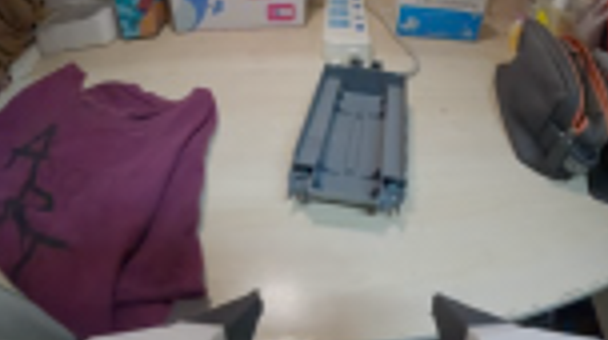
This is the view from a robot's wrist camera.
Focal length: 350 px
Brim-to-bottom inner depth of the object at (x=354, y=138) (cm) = 2.7 cm
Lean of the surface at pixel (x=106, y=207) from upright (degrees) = 74 degrees
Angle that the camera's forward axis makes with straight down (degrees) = 42 degrees
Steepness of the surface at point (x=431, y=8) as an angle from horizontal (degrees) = 88 degrees
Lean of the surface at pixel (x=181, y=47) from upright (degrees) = 90 degrees
